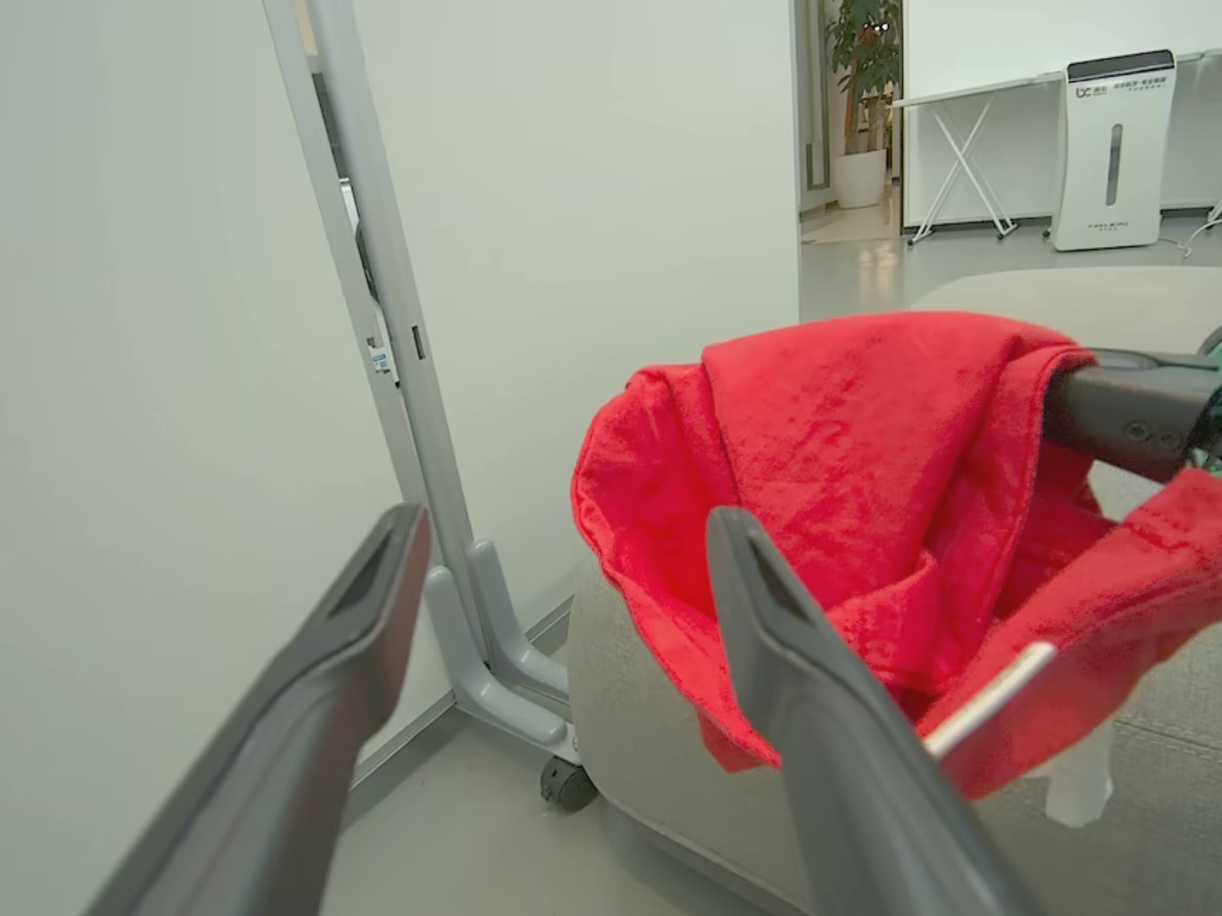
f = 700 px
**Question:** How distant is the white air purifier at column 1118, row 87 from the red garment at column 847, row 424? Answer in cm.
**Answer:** Around 311.3 centimeters, point to point.

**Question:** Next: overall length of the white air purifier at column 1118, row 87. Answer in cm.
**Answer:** I'd say 63.1 centimeters.

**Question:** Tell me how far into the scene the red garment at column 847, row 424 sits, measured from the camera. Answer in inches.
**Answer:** Its depth is about 7.2 inches.

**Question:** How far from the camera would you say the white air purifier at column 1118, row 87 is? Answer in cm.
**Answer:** 227.1 centimeters from the camera.

